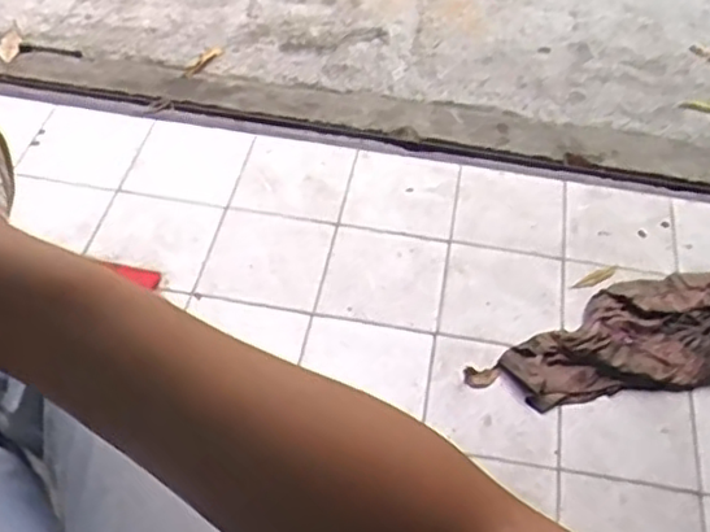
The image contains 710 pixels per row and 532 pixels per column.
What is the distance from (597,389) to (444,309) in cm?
27.3

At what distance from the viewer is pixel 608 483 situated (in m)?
1.130

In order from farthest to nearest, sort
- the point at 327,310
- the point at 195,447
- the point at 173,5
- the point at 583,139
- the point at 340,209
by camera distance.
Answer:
the point at 173,5
the point at 583,139
the point at 340,209
the point at 327,310
the point at 195,447

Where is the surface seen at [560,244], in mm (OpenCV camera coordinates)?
(369, -39, 1416)

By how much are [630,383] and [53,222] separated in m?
0.976

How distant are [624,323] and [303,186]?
0.634 metres

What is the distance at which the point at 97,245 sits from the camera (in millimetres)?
1395

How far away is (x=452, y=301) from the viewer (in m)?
1.311

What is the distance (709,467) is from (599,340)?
243 mm

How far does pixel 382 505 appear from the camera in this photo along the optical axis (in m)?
0.383

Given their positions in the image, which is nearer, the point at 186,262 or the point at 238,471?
the point at 238,471

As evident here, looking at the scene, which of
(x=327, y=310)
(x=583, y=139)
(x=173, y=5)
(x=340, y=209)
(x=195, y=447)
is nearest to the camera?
(x=195, y=447)

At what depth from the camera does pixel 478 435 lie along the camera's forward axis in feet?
3.792

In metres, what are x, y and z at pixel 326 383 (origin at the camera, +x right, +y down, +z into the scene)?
(-0.014, 0.059, 0.403)

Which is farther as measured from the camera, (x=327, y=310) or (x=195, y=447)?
(x=327, y=310)

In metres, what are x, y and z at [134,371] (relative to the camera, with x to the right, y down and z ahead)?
(-0.097, 0.046, 0.355)

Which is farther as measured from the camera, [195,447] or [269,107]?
[269,107]

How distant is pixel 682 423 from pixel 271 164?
843 mm

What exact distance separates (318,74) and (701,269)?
928 mm

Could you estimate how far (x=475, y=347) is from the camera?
1.268 m

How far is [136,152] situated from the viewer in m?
1.531

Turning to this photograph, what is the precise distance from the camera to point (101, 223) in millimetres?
1425

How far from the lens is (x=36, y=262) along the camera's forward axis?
13.02 inches
